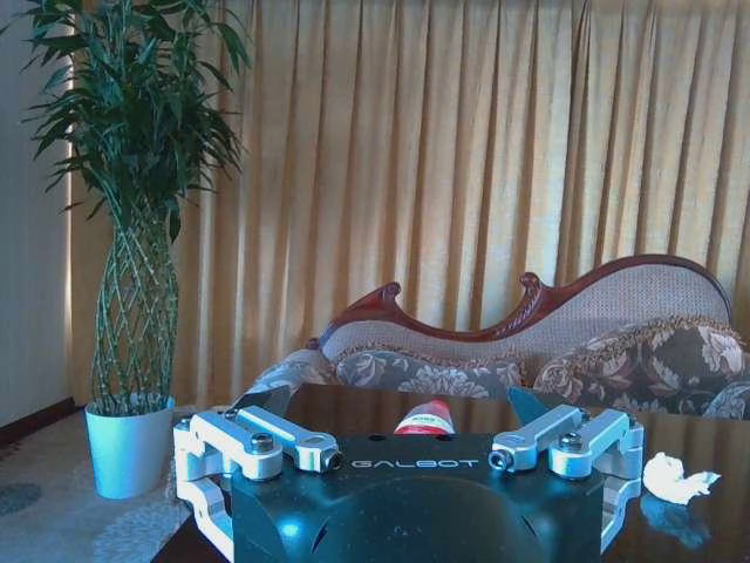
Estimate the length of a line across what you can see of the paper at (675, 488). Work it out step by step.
Physical size ≈ 3.7 cm
Edge pixels: (670, 502), (683, 468)
Apparent size = √((683 − 670)² + (502 − 468)²) = 36 px
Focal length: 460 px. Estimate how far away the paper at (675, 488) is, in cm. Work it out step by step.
Distance from the camera = focal length × physical size ÷ apparent size = 460 × 3.7 ÷ 36 = 47.3 cm
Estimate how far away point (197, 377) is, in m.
2.567
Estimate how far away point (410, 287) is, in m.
2.479
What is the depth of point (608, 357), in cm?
162.6
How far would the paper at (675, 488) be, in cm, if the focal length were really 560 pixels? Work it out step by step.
Distance from the camera = focal length × physical size ÷ apparent size = 560 × 3.7 ÷ 36 = 57.6 cm
